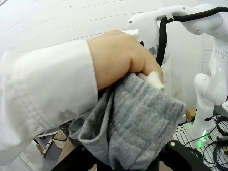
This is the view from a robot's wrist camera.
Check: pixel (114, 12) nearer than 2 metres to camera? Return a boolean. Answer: True
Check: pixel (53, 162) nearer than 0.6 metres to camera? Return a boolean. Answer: False
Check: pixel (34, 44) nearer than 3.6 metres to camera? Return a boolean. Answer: True
